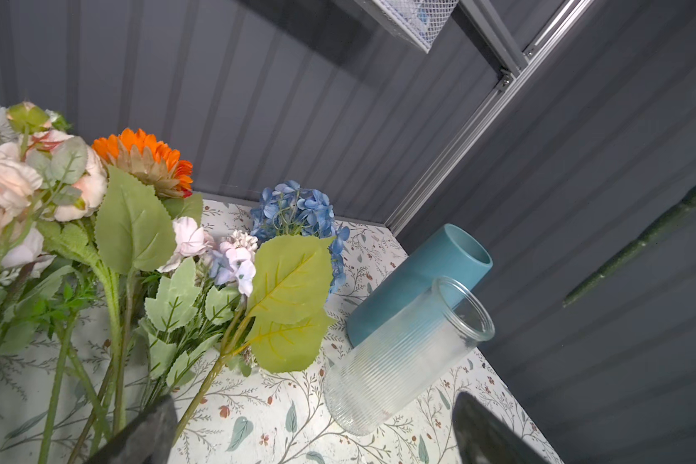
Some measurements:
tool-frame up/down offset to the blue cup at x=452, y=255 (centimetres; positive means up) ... -6.3
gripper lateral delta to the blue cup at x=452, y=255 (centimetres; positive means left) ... -16.5
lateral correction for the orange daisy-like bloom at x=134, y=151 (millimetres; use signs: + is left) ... +174
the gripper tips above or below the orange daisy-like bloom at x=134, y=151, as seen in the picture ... below
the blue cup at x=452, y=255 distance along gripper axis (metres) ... 0.224
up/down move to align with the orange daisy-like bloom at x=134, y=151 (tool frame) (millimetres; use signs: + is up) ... +45
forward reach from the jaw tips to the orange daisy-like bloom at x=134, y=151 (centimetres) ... 23.0
